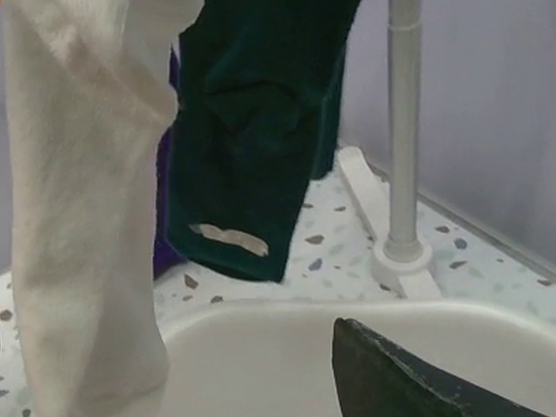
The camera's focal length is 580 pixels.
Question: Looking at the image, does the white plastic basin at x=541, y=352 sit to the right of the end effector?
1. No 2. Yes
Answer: 2

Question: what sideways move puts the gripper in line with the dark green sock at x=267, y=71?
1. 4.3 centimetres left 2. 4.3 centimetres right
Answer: 2

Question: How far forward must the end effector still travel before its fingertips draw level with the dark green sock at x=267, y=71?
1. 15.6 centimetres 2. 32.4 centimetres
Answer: 1

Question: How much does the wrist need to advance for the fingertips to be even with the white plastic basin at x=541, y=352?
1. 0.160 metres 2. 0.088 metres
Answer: 2

